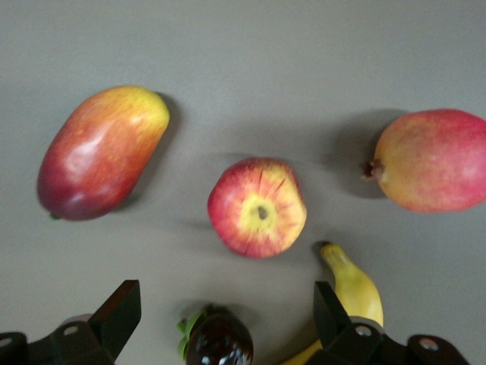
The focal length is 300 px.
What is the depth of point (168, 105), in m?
0.24
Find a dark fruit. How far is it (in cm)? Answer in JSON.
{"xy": [217, 339], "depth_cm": 23.4}
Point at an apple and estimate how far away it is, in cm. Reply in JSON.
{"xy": [258, 206], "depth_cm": 19.5}
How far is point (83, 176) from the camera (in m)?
0.20
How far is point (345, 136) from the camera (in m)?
0.24
